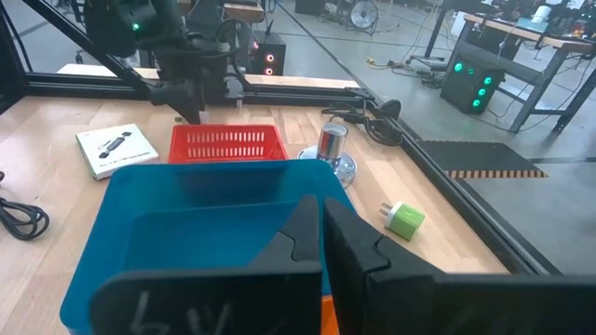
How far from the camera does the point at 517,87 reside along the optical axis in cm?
316.7

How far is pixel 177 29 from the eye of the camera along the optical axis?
0.424m

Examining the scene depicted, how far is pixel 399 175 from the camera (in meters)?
0.514

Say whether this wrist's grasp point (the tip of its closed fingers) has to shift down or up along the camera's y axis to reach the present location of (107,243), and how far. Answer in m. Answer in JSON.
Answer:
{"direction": "down", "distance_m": 0.054}

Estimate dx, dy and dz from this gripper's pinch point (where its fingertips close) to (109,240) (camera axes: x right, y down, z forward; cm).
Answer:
(-19.1, 5.3, 18.0)

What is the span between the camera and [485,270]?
369mm

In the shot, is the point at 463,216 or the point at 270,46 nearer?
the point at 463,216

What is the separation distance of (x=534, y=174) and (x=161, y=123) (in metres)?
2.760

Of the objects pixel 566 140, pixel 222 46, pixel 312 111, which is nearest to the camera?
pixel 222 46

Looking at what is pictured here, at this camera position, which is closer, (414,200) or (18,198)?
(18,198)

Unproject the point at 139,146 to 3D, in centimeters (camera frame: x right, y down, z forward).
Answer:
(-24.0, -3.1, 45.9)

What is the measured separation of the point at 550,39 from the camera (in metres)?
2.530

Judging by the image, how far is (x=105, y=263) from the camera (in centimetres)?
27.4

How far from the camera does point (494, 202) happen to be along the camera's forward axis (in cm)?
197.5

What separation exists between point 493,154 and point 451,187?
2487 millimetres

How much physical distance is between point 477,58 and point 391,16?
1.711 metres

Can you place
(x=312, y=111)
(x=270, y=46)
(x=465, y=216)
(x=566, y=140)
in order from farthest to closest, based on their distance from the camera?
(x=566, y=140)
(x=270, y=46)
(x=312, y=111)
(x=465, y=216)

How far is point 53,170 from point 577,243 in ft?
8.003

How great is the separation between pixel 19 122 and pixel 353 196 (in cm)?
55.6

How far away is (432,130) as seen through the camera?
2.758 meters

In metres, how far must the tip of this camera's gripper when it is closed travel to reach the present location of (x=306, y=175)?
0.297

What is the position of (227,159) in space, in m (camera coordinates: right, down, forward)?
(-0.110, -0.011, 0.480)

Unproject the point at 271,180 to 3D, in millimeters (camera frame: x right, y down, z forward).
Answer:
(-33, 18, 398)

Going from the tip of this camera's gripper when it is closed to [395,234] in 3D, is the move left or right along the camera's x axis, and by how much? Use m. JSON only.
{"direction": "right", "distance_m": 0.120}

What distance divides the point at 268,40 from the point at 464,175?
1.909m

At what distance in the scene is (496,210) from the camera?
6.244 feet

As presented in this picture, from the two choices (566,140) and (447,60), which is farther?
(447,60)
